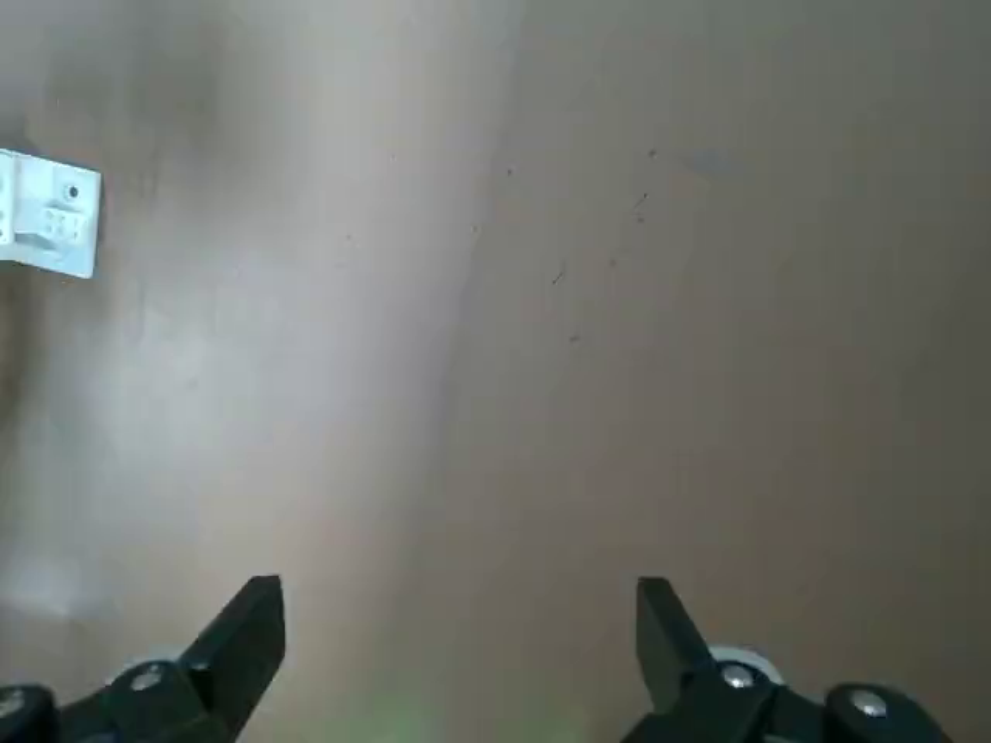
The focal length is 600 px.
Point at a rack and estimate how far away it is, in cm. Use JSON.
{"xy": [47, 217], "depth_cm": 54.2}
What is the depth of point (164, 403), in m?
0.59
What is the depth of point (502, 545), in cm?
59.5
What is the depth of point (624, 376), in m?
0.55
